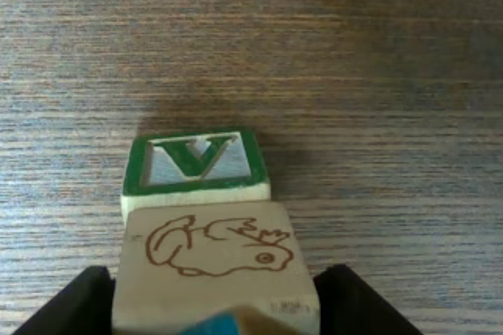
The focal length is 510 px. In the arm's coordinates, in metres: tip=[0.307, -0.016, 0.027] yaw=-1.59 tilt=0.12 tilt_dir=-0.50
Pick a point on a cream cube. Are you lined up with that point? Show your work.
Cream cube: pixel (214, 267)
Spot straight below the gripper: (211, 188)
Error right in the image ≈ -0.001 m
Error up in the image ≈ 0.012 m, ignoring height (the point only appears below the landing spot because of the viewpoint)
Image right, in the arm's axes = (cos(yaw), sin(yaw)) = (cos(-1.59), sin(-1.59)) = (-0.019, -1.000)
Image up, in the arm's axes = (-sin(yaw), cos(yaw)) = (1.000, -0.019)
Move = error right · image right + error up · image up = -0.001 · (-0.019, -1.000) + 0.012 · (1.000, -0.019) = (0.012, 0.001) m
New position = tip + move = (0.307, -0.016) + (0.012, 0.001) = (0.319, -0.015) m
Distance to move = √(0.012² + 0.001²) = 0.012 m
Lined up (within 0.02 m)? 0.012 < 0.02, so yes
